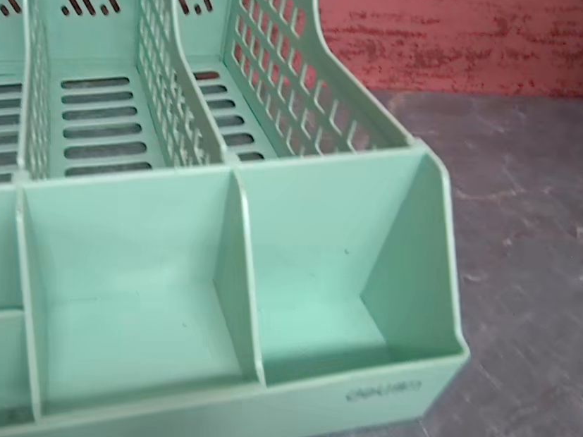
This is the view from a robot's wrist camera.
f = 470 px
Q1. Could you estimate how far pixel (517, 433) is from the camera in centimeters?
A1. Approximately 23.9 cm.

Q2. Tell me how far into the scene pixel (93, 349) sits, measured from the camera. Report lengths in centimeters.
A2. Approximately 18.1 cm.

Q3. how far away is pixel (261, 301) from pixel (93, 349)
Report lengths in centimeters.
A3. Approximately 8.7 cm.

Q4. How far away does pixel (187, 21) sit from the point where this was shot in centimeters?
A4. Approximately 40.0 cm.

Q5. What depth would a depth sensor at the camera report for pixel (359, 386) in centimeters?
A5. Approximately 19.2 cm.

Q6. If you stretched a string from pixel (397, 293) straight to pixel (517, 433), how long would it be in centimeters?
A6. Approximately 7.2 cm.

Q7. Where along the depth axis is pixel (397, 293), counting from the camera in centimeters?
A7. Approximately 23.9 cm.

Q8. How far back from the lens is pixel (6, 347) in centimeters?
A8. Approximately 14.8 cm.

